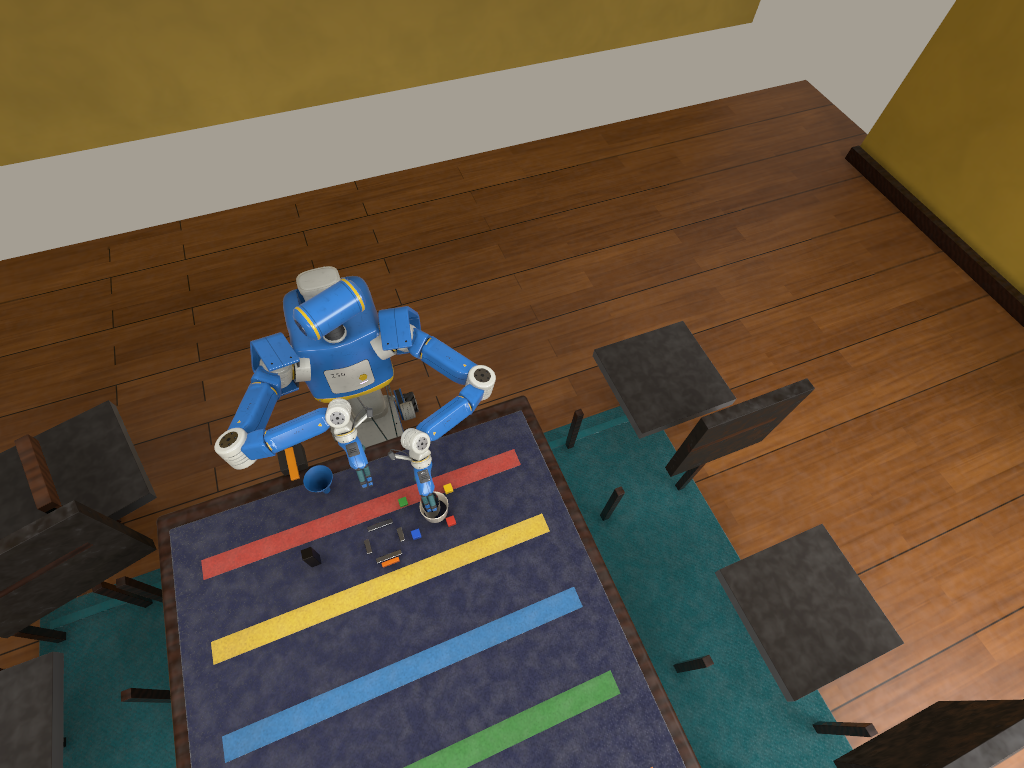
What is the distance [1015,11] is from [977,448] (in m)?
2.52

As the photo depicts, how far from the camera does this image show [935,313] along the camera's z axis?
3562mm

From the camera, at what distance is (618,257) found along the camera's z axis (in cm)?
370.9

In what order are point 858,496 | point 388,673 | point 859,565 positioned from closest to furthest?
point 388,673
point 859,565
point 858,496

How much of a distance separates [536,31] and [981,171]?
341.7cm

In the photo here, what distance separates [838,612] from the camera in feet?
7.09

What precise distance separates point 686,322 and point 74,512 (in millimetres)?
3114

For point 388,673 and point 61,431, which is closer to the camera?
point 388,673

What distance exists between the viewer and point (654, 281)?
3.61 metres

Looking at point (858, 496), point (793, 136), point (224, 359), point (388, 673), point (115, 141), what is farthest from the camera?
point (793, 136)

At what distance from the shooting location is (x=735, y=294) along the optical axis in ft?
11.75

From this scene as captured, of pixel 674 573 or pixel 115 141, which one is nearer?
pixel 674 573

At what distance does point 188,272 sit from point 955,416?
4720mm

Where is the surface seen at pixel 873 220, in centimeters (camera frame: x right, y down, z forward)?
(262.3, -118.6, 398.9)

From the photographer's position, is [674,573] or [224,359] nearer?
[674,573]

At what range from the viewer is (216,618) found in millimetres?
1801

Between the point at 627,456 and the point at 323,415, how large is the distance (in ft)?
5.95

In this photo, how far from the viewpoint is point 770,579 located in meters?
2.21

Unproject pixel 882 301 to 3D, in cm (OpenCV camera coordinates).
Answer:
(242.5, -54.0, 359.7)

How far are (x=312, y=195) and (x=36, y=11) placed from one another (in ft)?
5.99

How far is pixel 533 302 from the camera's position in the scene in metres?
3.48

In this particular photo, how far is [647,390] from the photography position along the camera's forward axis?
104.21 inches

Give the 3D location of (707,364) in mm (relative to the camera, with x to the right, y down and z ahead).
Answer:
(973, -97, 2737)
